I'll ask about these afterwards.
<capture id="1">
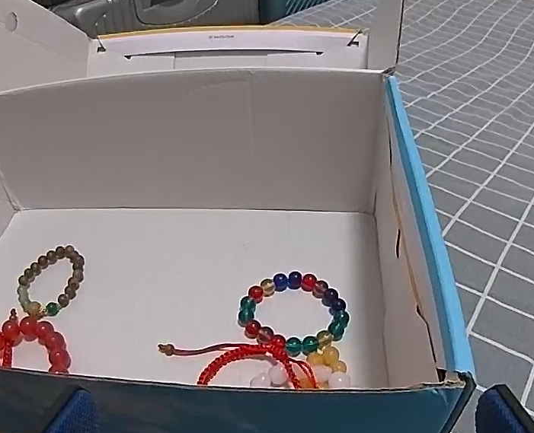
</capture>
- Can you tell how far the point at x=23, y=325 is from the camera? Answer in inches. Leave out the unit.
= 11.1
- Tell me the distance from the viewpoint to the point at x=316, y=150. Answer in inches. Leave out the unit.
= 13.2
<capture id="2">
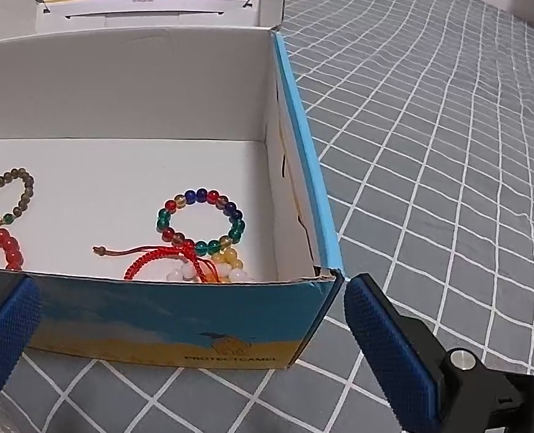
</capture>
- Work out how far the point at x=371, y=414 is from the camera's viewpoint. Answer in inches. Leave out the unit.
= 8.2
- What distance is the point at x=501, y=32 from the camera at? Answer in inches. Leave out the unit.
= 31.1
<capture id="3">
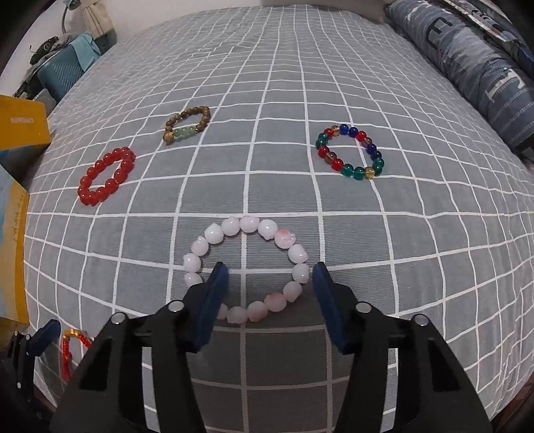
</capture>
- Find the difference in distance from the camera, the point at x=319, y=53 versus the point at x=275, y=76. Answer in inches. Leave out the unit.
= 3.2
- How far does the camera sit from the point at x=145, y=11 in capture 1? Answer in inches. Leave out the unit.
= 29.4
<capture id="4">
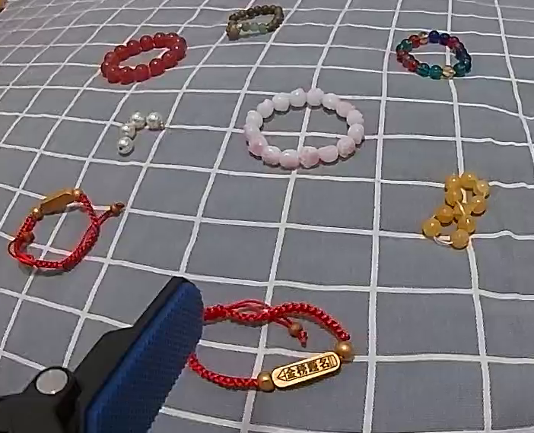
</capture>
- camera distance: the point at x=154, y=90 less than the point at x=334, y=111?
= No.
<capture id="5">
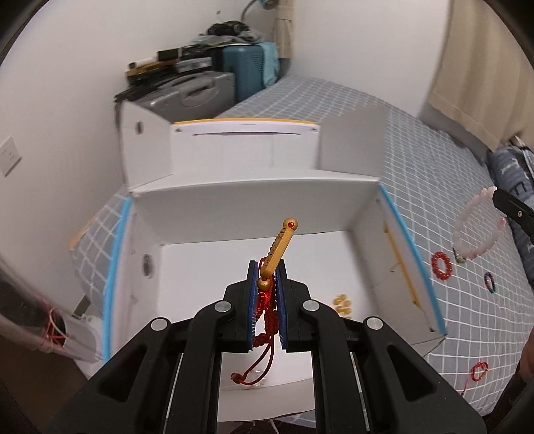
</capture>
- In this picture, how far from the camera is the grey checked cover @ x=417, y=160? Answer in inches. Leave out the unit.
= 24.3
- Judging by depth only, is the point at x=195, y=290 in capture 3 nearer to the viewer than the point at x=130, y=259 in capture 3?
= Yes.
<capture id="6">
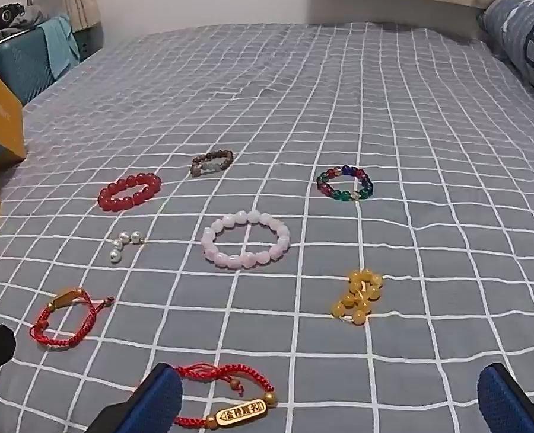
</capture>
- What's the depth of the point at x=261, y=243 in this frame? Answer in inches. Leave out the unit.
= 12.4
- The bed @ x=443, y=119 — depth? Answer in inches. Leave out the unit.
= 22.3
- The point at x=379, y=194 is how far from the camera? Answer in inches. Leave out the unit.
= 14.3
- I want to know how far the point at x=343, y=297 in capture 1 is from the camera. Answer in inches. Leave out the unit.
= 11.7
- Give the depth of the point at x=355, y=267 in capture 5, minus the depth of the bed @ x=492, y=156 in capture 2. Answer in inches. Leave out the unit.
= -4.7
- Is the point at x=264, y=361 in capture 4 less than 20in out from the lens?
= Yes.
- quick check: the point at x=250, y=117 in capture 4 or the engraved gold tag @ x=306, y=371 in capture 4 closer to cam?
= engraved gold tag @ x=306, y=371 in capture 4
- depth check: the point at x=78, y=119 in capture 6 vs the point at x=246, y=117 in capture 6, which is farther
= point at x=78, y=119 in capture 6
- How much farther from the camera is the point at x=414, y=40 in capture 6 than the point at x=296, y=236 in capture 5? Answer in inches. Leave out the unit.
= 24.7
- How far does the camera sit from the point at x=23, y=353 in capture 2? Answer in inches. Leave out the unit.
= 8.2
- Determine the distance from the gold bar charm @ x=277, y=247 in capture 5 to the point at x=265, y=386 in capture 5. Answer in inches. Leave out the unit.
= 8.3
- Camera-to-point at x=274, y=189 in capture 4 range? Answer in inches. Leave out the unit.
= 10.7
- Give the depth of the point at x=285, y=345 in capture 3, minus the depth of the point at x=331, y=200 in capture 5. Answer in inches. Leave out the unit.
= -6.8
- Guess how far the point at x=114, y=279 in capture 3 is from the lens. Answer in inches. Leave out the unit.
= 4.6
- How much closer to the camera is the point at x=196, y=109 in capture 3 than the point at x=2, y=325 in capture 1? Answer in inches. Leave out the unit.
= 3.7
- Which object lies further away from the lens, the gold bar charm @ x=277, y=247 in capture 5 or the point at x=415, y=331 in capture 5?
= point at x=415, y=331 in capture 5
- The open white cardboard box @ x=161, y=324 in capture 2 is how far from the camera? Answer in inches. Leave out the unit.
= 6.4
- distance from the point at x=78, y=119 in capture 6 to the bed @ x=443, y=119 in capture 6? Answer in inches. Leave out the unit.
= 29.4
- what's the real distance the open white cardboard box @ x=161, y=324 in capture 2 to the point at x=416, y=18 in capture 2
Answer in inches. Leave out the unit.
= 36.2
